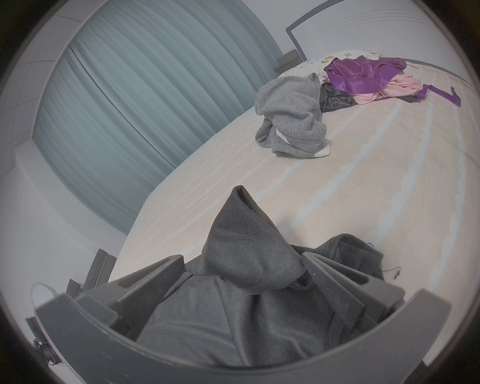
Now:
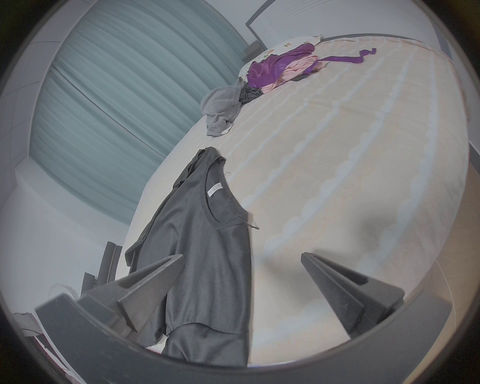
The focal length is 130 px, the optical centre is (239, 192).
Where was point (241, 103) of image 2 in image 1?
[320, 109]
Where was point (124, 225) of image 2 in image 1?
[120, 233]
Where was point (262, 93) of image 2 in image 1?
[355, 103]
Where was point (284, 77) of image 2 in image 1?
[388, 91]
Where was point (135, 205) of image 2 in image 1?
[135, 214]
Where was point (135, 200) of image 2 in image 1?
[135, 209]
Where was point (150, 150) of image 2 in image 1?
[159, 156]
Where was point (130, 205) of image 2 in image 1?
[129, 214]
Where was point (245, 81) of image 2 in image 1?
[323, 80]
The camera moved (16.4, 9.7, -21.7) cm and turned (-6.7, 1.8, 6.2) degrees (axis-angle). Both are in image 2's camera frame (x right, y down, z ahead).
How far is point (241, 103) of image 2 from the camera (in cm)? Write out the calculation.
Same point in image 1: (320, 109)
Lens distortion: too large to triangulate
Depth by eye ≈ 46.0 cm
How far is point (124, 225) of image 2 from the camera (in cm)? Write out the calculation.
Same point in image 1: (120, 233)
Lens distortion: too large to triangulate
Depth by eye ≈ 189.9 cm
